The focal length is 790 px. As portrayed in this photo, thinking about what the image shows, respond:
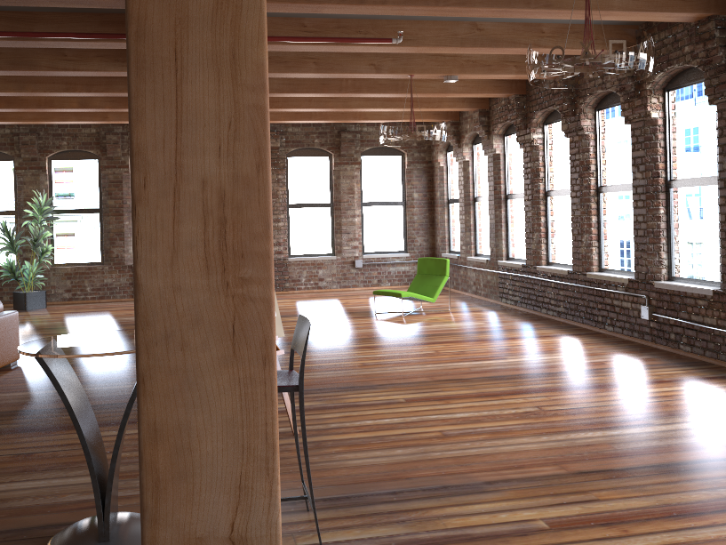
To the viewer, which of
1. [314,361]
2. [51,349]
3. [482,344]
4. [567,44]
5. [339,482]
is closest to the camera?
[51,349]

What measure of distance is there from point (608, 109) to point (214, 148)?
336 inches

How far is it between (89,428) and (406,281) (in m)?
12.5

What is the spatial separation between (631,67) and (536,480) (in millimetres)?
2508

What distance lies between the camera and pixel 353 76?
9272 millimetres

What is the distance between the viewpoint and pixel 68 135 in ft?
47.1

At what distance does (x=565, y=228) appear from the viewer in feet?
34.7

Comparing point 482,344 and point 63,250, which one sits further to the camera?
point 63,250

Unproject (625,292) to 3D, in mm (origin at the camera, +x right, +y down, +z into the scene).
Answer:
(2917, 214, 8808)

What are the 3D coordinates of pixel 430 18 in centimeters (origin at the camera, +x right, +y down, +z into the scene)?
(67, -251, 763)

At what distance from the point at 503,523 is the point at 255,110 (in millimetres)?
2746

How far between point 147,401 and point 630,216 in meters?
8.16

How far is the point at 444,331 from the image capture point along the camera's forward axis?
9859 millimetres

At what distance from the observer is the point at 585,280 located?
978 cm

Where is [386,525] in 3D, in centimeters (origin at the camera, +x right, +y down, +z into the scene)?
(11, 118, 378)

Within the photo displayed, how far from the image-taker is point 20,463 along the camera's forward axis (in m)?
4.89

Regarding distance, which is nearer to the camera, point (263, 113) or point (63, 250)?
point (263, 113)

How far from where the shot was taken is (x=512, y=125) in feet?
39.7

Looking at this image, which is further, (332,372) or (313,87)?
(313,87)

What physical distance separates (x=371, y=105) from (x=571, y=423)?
25.2 ft

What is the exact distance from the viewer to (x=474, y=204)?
45.7 ft

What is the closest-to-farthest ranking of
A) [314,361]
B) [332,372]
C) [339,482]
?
[339,482]
[332,372]
[314,361]

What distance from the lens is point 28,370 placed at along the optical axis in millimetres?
7992
